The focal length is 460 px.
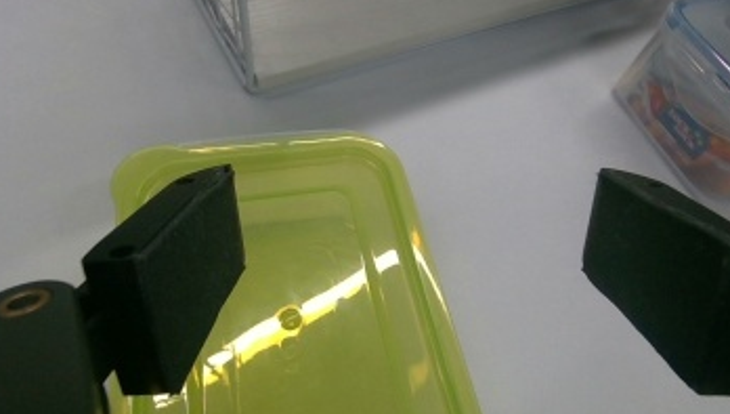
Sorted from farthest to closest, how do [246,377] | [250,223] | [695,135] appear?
1. [695,135]
2. [250,223]
3. [246,377]

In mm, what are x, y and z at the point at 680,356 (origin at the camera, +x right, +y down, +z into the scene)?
(56, 26, 78)

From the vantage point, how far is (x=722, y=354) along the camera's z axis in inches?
2.83

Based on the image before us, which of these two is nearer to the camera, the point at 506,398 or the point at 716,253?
the point at 716,253

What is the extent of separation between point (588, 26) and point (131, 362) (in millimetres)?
379

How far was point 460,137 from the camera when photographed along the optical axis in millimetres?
269

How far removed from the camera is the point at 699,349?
0.242 ft

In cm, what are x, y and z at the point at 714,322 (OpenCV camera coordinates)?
(5.7, 1.9, 7.1)

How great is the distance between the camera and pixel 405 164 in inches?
9.99

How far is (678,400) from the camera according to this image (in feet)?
0.685

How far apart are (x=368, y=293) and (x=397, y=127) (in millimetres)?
104

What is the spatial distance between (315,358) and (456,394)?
67 mm

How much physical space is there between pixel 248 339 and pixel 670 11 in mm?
290

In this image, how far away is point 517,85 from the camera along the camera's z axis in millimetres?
299

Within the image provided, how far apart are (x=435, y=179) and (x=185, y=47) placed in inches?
6.59

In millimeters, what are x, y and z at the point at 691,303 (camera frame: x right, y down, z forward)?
(56, 17, 75)

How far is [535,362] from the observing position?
20.8 centimetres

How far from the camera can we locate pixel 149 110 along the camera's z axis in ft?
0.814

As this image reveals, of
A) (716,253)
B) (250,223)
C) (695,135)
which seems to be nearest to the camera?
(716,253)

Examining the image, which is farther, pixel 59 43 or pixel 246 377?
pixel 59 43

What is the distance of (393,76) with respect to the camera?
11.24 inches

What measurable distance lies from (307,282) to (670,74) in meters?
0.246

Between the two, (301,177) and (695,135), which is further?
(695,135)
